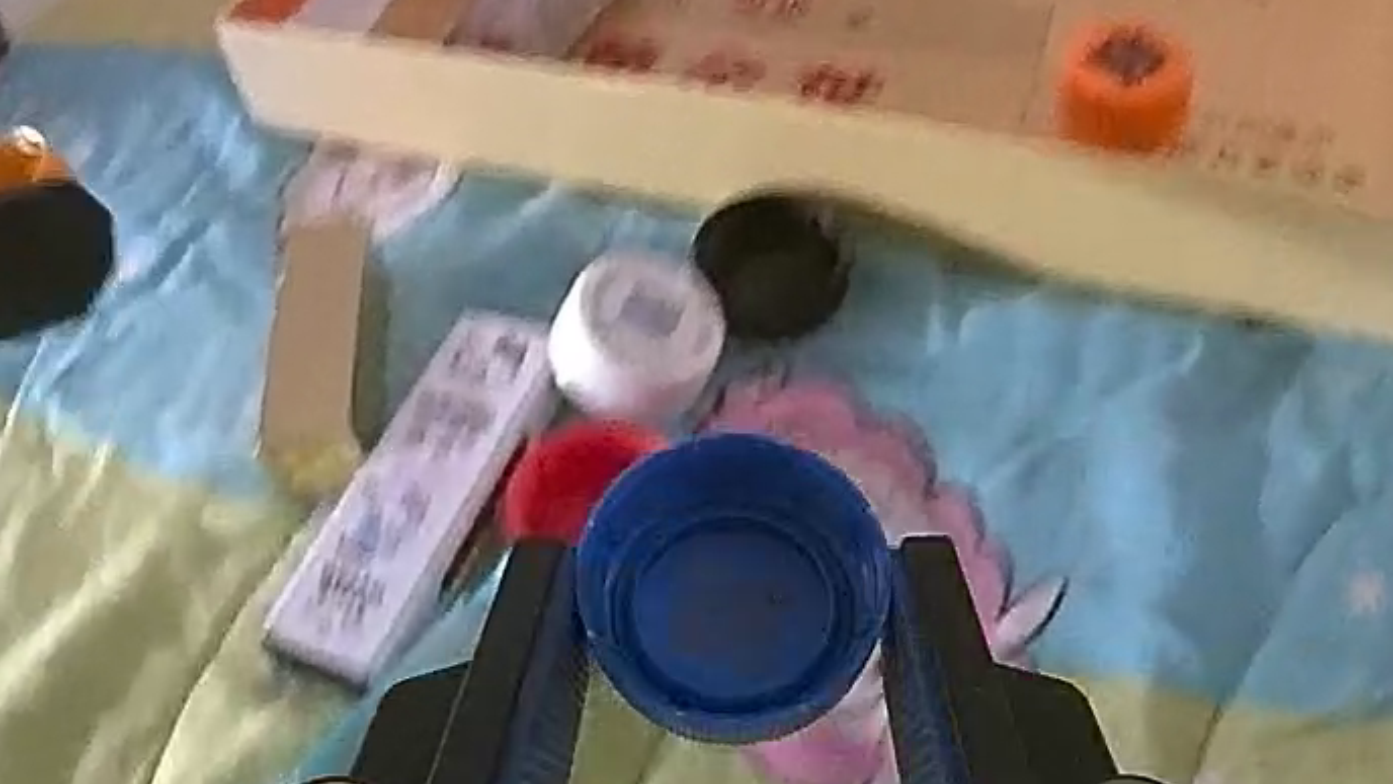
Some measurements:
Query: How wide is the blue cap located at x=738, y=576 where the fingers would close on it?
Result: roughly 2.9 centimeters
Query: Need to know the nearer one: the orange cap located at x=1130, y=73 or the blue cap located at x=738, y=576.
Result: The blue cap is closer to the camera.
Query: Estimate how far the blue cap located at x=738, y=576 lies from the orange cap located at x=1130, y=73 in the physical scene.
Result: I'd say 18.5 centimeters.
